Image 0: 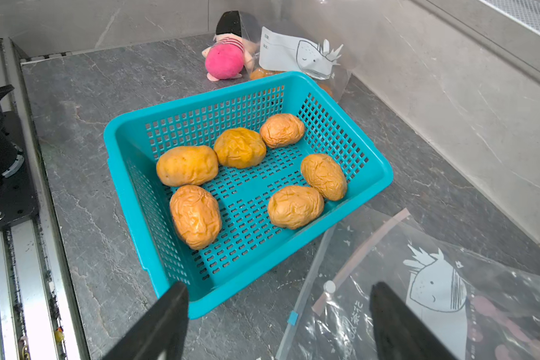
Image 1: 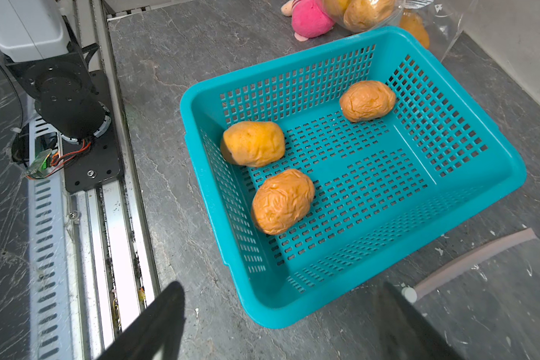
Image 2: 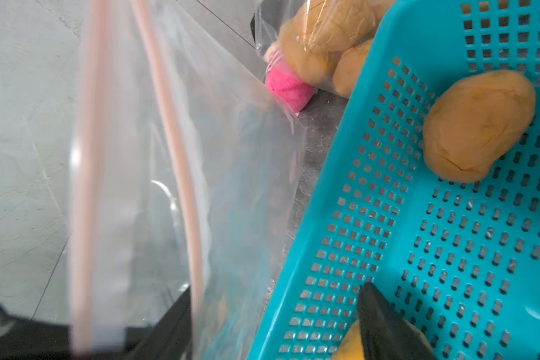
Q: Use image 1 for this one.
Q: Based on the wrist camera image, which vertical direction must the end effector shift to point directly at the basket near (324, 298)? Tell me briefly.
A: Direction: down.
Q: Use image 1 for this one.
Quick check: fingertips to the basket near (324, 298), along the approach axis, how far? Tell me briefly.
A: 8.2 cm forward.
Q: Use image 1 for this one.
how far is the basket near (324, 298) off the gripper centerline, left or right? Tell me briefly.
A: Maybe 3.3 cm to the right.
